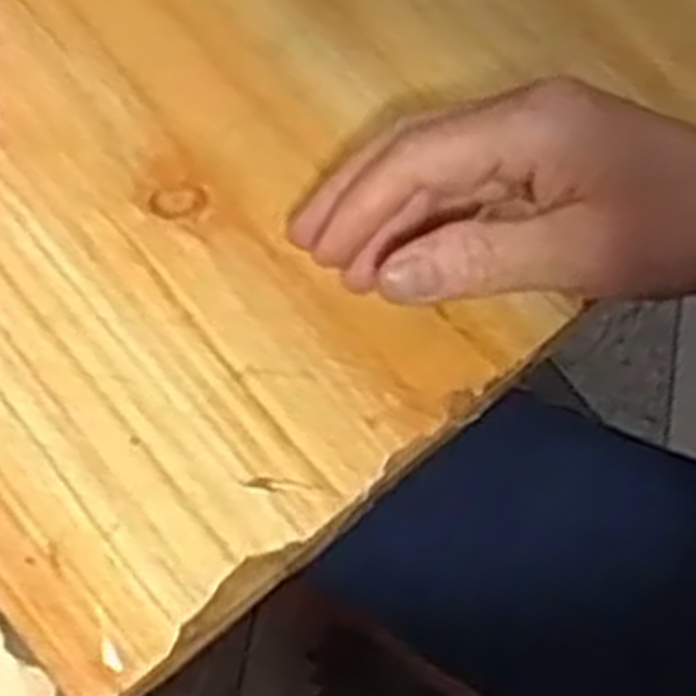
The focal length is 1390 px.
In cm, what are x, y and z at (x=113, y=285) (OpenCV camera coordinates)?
(-8.2, -2.2, 48.0)

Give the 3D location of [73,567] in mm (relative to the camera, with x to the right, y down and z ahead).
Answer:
(-89, 71, 445)

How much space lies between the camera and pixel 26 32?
1.682 ft

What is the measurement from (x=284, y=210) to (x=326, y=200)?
2.28 inches

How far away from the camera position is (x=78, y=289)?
479 mm

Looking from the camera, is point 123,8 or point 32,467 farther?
point 123,8

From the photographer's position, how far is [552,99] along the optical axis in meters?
0.388

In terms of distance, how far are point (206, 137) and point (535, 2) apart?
5.36 inches

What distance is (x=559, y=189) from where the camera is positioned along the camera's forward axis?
0.394 meters

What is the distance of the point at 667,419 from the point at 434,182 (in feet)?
2.288

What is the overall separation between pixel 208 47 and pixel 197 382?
0.131 metres

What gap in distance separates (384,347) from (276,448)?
5.1 cm

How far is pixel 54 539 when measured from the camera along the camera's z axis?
448 millimetres

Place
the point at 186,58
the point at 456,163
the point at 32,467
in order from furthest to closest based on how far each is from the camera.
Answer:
1. the point at 186,58
2. the point at 32,467
3. the point at 456,163

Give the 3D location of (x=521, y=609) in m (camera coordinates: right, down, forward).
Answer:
(0.069, 0.105, 0.571)

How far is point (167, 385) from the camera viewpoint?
468 mm

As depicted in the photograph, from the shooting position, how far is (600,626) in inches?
22.46

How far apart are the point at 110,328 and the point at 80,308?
13 millimetres

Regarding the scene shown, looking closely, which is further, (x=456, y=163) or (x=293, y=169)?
(x=293, y=169)

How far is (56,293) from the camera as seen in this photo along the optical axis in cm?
47.7

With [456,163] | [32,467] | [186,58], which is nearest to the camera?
[456,163]

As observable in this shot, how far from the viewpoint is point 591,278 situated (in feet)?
1.311
